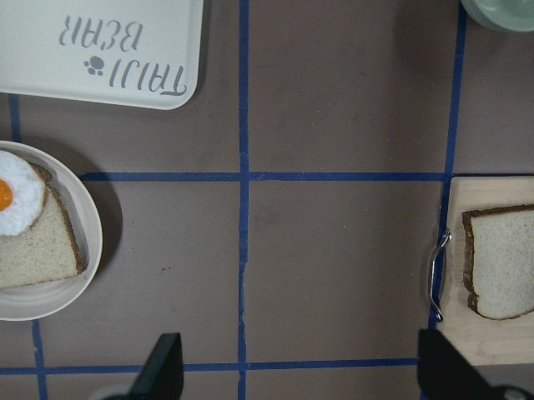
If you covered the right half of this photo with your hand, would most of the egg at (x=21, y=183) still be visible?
yes
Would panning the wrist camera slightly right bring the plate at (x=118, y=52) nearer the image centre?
no
